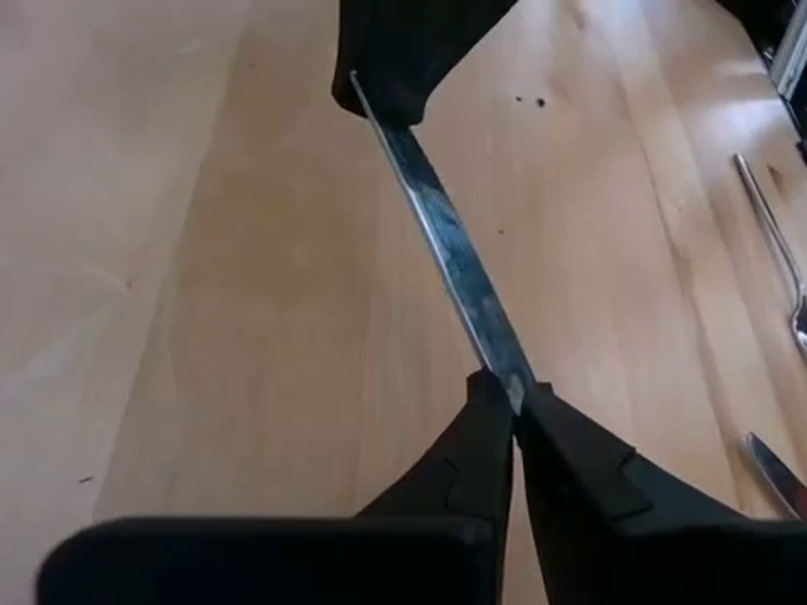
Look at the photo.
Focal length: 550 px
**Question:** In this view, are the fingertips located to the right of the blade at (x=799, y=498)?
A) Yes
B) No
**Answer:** B) No

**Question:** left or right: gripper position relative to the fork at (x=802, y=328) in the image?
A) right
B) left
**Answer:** B) left

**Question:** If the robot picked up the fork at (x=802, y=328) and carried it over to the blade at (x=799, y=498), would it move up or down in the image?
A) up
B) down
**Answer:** B) down

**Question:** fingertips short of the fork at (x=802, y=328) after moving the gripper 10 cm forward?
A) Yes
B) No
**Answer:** A) Yes

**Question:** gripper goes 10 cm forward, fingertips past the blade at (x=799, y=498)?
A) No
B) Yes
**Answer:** B) Yes

